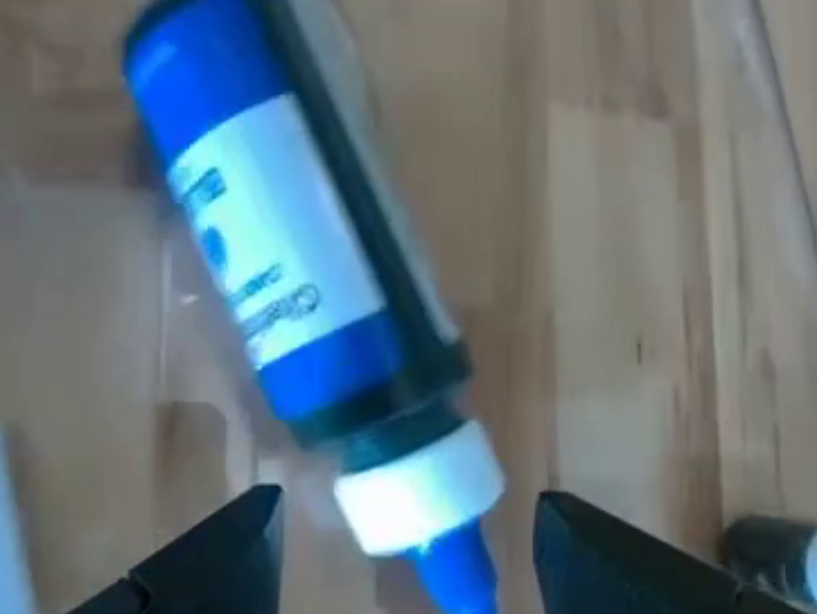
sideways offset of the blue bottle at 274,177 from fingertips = Left 0.023 m
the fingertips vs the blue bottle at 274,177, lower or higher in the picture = Lower
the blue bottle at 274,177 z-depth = 0.109 m
